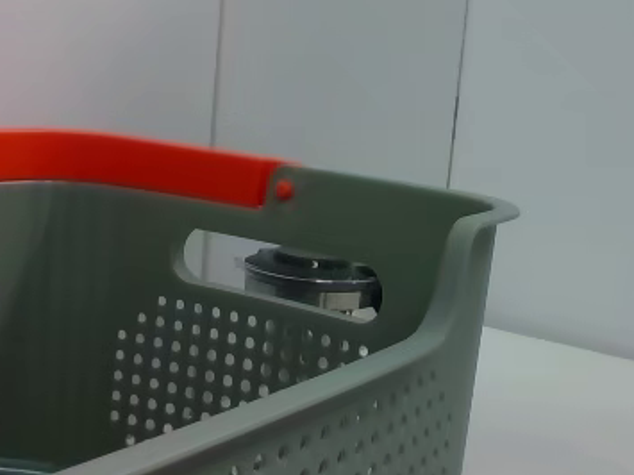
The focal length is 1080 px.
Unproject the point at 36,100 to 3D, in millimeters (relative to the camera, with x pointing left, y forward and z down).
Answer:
(144, 568, -71)

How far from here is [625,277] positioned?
935 millimetres

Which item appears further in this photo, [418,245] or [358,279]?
[358,279]

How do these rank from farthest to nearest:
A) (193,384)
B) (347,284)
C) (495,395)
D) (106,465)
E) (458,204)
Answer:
1. (495,395)
2. (347,284)
3. (193,384)
4. (458,204)
5. (106,465)

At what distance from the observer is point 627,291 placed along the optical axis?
36.84 inches

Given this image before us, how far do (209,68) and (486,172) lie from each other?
39.2 centimetres

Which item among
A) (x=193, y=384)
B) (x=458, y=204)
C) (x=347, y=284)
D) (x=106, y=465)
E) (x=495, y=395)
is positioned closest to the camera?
(x=106, y=465)

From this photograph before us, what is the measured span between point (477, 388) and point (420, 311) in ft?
1.310

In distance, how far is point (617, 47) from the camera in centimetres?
91.7

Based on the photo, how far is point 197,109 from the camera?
678 millimetres

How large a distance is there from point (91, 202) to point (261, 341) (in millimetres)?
108

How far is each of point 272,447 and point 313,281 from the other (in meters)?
0.341

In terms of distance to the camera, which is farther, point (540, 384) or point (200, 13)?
point (540, 384)

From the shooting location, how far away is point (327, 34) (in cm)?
79.3

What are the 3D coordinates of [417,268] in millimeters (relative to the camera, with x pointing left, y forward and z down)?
(-41, 444, 13)

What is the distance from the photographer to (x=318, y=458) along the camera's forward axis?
305 millimetres

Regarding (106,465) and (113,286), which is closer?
(106,465)

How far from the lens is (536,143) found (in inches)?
38.16

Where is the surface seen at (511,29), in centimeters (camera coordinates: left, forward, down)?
(-17.6, 97.1, -18.9)

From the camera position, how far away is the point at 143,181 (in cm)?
52.1

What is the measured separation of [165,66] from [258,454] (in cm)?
40.7

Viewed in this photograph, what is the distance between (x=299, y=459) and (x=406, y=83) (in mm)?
648

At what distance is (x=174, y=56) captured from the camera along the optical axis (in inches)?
25.64
